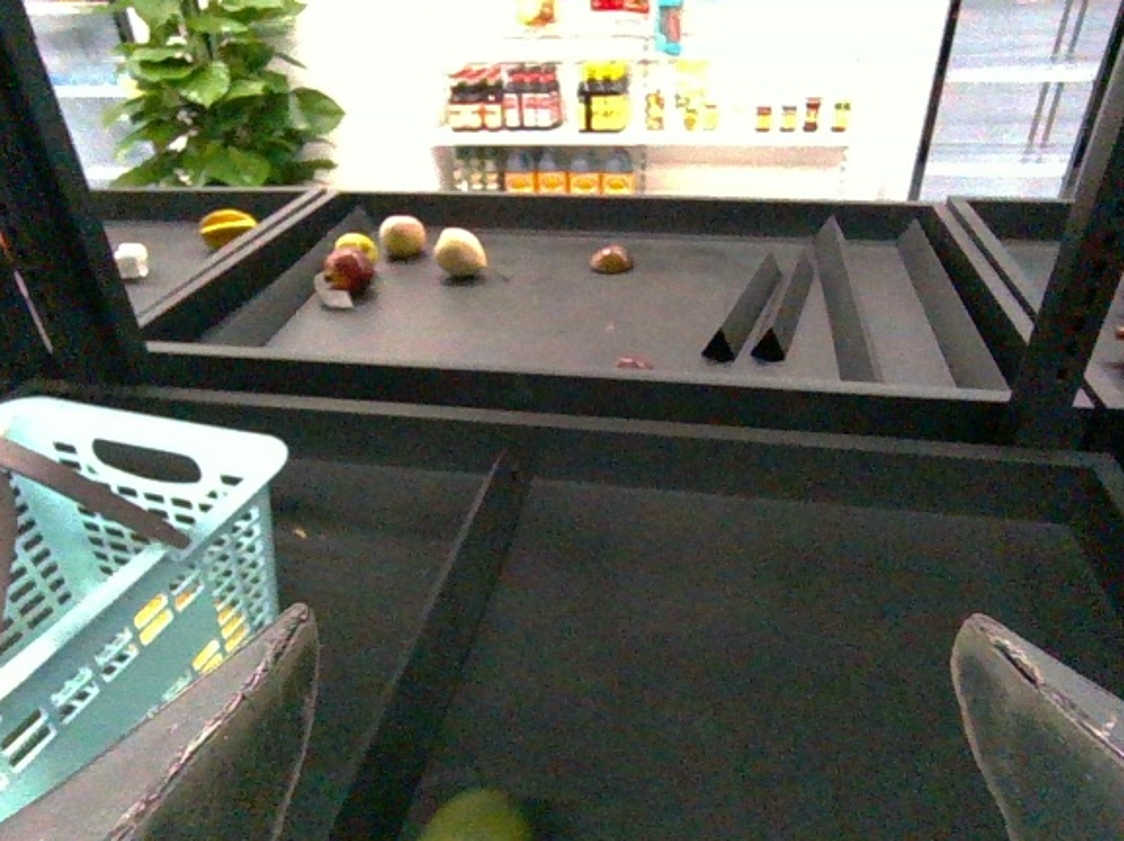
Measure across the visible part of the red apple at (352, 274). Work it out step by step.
Actual span ~ 8.2 cm
Endpoints: (331, 253), (365, 287)
Span in the image = sqrt((365 - 331)**2 + (287 - 253)**2) = 48 px
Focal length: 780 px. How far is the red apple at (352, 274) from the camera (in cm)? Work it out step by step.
Distance = focal length * actual span / span in the image = 780 * 8.2 / 48 = 133.2 cm
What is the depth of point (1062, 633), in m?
0.638
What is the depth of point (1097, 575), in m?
0.688
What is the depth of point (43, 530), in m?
0.640
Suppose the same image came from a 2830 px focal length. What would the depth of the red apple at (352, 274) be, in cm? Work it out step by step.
Distance = focal length * actual span / span in the image = 2830 * 8.2 / 48 = 483.5 cm
